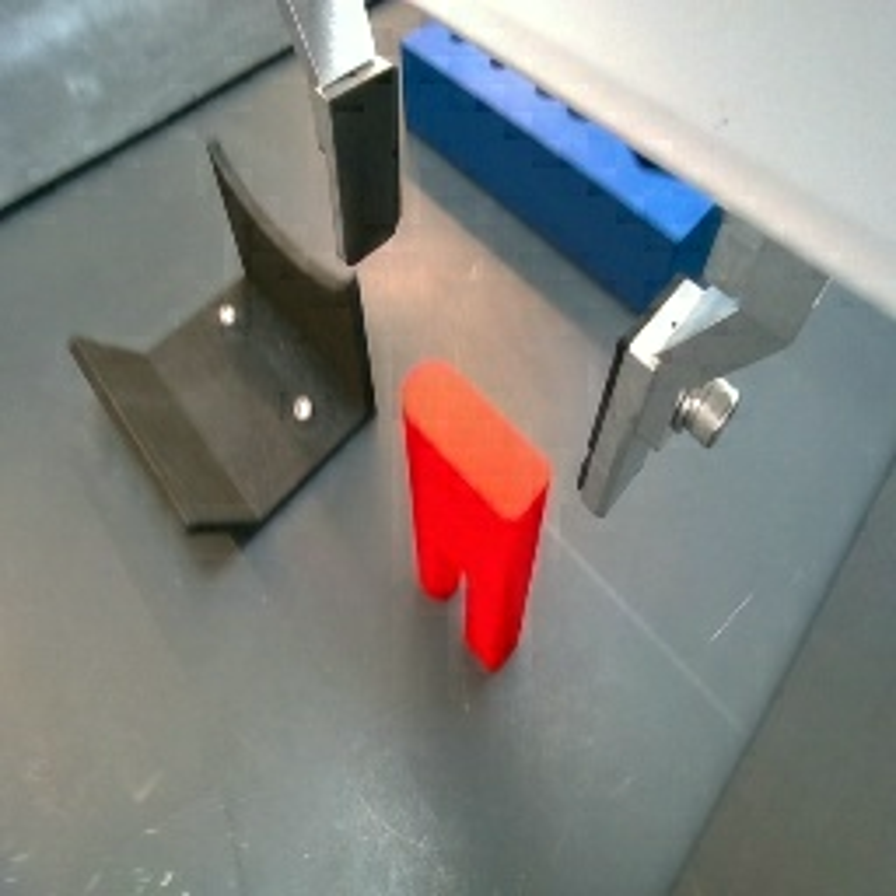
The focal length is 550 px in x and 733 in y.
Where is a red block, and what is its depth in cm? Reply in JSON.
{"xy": [477, 488], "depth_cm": 16.2}
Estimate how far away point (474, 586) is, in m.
0.202
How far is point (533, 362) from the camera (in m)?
0.317
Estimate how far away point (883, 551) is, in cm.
24.1
